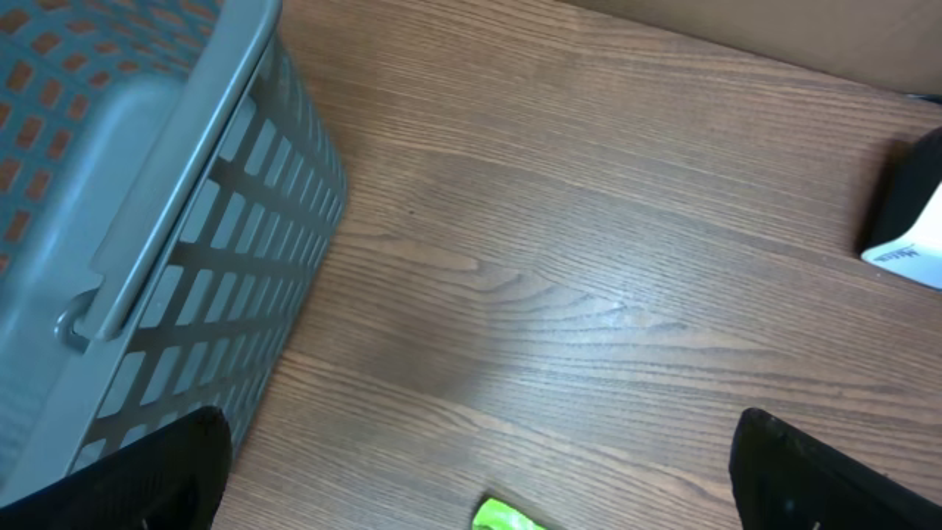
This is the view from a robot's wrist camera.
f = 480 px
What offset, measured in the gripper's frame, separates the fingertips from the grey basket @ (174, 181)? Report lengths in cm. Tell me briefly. Move the gripper 9.4 cm to the left, 3.0 cm up and 7.6 cm forward.
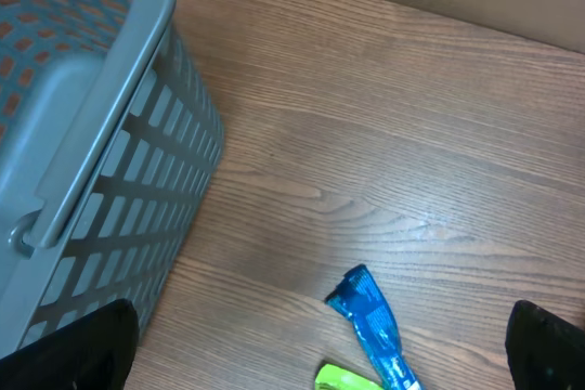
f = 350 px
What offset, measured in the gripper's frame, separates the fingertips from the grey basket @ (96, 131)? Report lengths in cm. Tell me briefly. Move the gripper 8.9 cm to the left, 3.3 cm up and 6.9 cm forward.
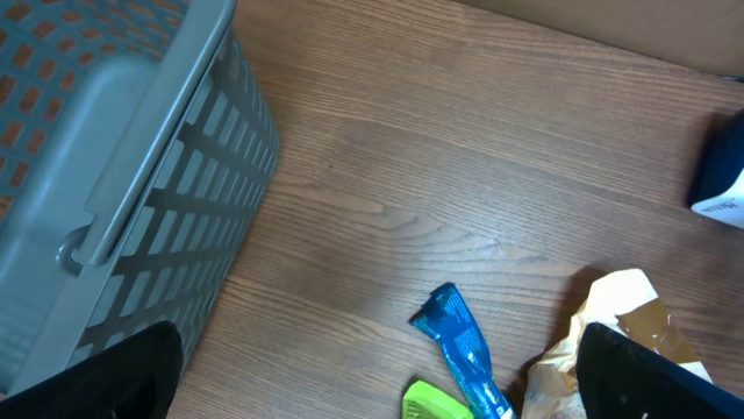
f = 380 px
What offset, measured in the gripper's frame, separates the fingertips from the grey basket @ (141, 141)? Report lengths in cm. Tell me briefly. Move the gripper 8.9 cm to the left, 3.3 cm up and 7.0 cm forward.
